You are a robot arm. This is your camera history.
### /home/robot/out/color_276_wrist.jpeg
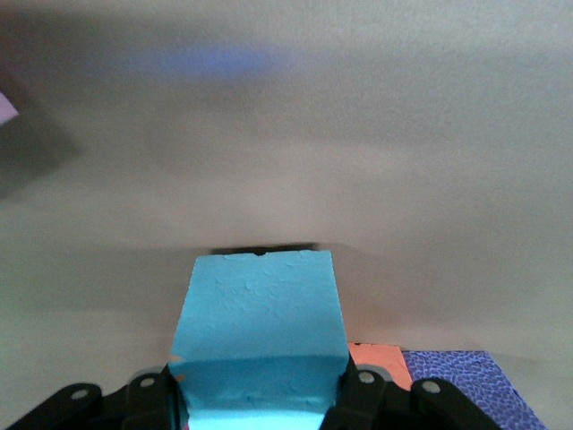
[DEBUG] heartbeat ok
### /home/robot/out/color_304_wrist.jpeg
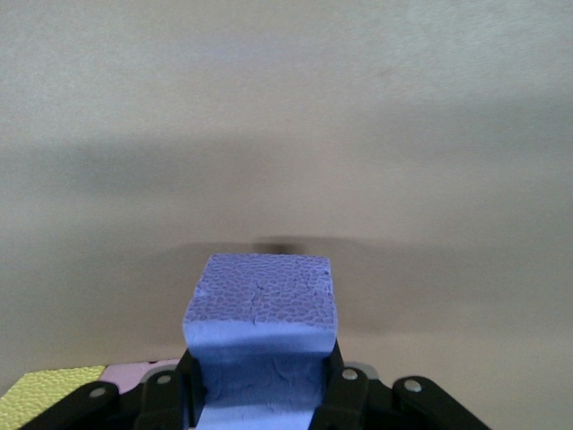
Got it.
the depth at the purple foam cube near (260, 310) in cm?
13.1 centimeters.

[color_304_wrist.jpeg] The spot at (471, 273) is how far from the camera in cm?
21.6 centimeters.

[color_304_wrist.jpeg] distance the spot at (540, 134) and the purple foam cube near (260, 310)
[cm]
17.9 centimeters.

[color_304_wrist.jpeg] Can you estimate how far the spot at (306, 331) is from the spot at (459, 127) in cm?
14.0 centimeters.

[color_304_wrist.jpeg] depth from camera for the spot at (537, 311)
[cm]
22.3 centimeters.

